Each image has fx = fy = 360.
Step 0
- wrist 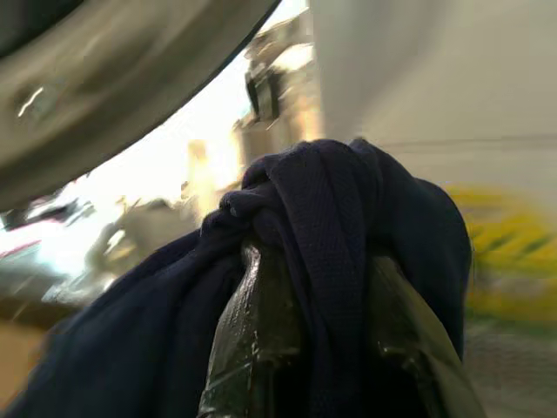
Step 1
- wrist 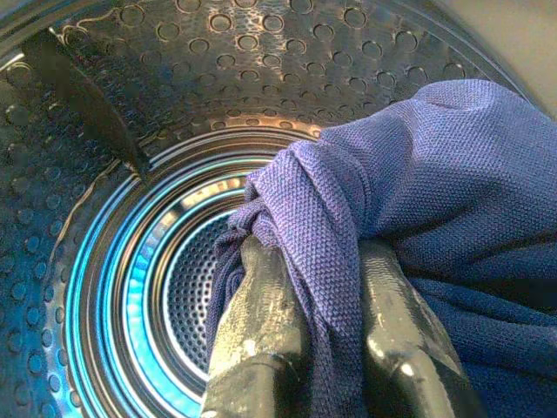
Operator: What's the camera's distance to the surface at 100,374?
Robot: roughly 523 mm
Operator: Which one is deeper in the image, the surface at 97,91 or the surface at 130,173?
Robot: the surface at 130,173
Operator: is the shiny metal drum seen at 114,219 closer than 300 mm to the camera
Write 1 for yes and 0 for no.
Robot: 0
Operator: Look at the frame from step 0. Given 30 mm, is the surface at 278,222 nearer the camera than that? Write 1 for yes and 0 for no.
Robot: 0
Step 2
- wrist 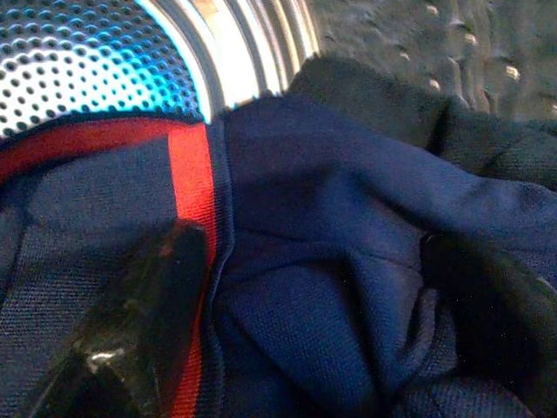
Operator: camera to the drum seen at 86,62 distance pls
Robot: roughly 407 mm
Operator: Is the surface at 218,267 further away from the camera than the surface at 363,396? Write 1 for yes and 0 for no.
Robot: 1
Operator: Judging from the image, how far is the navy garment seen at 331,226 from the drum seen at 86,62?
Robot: roughly 432 mm
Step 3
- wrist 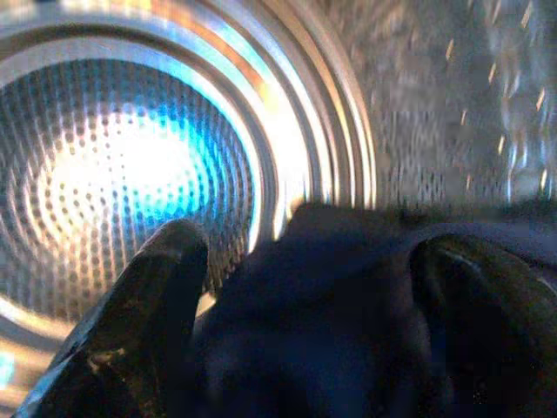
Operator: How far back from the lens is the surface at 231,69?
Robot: roughly 418 mm
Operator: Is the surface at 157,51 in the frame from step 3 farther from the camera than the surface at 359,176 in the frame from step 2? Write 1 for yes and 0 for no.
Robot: 1
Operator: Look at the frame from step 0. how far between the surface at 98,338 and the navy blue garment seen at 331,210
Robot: roughly 76 mm
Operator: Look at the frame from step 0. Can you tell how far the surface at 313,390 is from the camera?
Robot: roughly 62 mm
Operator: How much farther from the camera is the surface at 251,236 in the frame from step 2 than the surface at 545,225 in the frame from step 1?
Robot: 23 mm
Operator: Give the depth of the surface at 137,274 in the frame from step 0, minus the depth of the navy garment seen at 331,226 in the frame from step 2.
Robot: 25 mm
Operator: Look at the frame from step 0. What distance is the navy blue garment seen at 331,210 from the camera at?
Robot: roughly 70 mm
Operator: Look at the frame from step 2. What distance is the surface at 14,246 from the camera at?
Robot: roughly 97 mm
